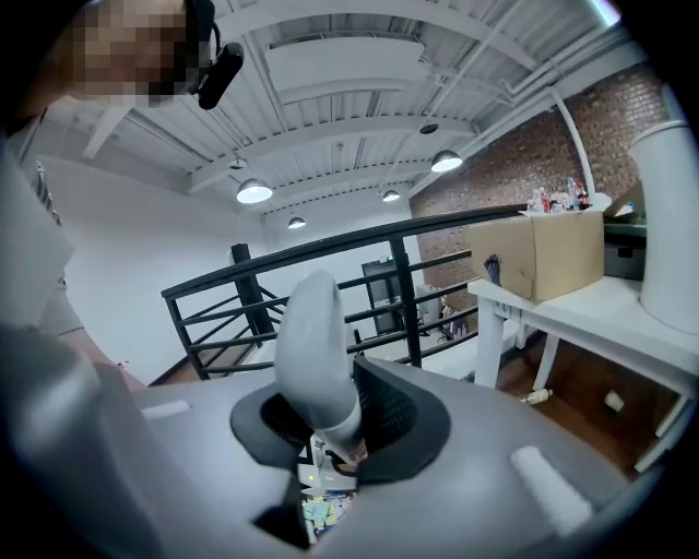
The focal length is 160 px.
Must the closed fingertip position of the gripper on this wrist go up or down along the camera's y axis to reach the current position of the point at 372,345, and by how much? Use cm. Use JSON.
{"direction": "down", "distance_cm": 32.6}

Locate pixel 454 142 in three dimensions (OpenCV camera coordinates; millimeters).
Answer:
(2575, -3133, 2839)

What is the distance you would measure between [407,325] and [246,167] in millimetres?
3731

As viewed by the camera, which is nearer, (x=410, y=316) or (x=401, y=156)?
(x=410, y=316)

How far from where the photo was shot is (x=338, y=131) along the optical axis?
204.4 cm

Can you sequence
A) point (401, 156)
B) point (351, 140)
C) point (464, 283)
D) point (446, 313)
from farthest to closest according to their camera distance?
point (446, 313), point (401, 156), point (351, 140), point (464, 283)

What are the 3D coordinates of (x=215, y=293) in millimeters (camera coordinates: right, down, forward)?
(-2478, 346, 2666)

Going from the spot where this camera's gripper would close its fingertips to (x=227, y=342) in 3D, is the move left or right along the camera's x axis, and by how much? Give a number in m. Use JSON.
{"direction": "left", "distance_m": 0.690}

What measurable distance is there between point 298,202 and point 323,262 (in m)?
2.319

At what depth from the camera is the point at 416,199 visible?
535.3 cm

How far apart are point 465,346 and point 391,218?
18.784 feet

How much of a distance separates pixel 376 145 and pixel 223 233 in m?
3.861

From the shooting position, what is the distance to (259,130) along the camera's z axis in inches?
71.09

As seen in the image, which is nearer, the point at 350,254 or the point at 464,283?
the point at 464,283

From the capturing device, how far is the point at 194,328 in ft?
6.502

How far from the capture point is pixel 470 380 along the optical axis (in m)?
0.768

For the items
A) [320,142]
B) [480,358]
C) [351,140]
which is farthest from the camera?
[351,140]

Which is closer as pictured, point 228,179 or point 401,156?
point 228,179

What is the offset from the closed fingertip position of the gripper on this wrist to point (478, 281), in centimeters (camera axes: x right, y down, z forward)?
(33.7, -3.8, 23.8)

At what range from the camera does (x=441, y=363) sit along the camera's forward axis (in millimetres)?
864

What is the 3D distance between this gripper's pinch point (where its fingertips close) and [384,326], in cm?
707.7

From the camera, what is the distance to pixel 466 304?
4.056 metres

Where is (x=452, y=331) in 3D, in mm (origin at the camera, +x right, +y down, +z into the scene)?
(3216, 1696, 4321)

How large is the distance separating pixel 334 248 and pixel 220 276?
612 mm

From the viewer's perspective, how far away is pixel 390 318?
658.8 cm

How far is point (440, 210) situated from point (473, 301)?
2.737 m

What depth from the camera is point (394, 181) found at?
17.690ft
